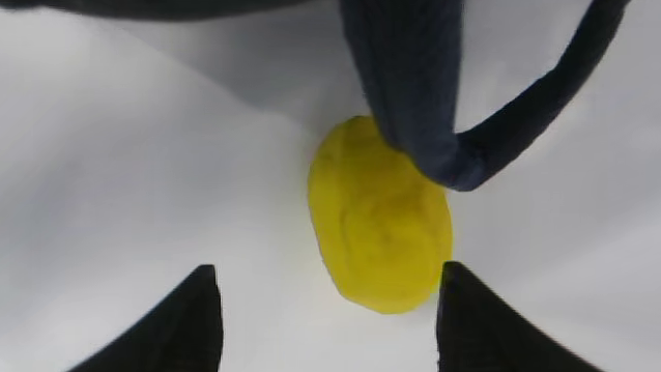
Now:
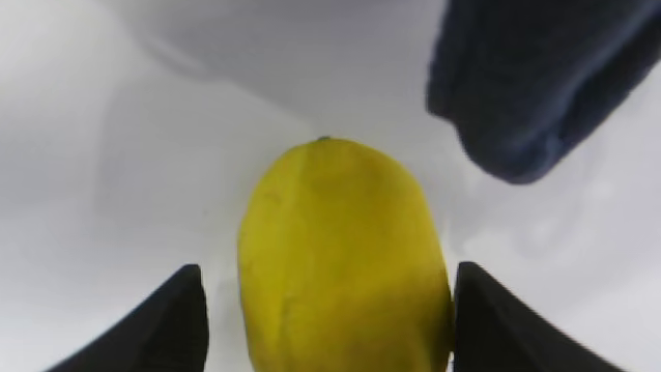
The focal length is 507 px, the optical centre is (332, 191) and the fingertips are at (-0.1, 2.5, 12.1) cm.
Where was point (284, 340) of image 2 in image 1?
[342, 236]
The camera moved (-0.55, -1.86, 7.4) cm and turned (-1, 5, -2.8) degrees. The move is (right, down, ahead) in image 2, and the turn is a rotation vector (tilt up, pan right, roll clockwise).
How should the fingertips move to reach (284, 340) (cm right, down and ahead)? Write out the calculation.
Match in image 1: (342, 236)
Lens distortion: small
With the camera's turn undone = (342, 236) rotated by (1, -5, 2.8) degrees = (296, 227)
Shift in y = 227 - 340 = -113 px
Pixels from centre = 227 - 191 = 36 px
Depth = (focal length * move down - pixels from centre * move ahead) / shift = (507 * (-1.86) - 36 * 7.4) / (-113) = (-943.02 - 266.4) / (-113) = -1209.42 / (-113) = 10.7 cm
Right of the camera = (x - centre x) * depth / focal length = (284 - 332) * 10.7 / 507 = -1.0 cm
Down from the camera = (y - centre y) * depth / focal length = (340 - 191) * 10.7 / 507 = 3.1 cm
From the fingertips = (right, down, depth) - fingertips = (-1.0, 3.1, 10.7) - (-0.1, 2.5, 12.1) = (-0.9, 0.6, -1.4) cm
Between the fingers? yes
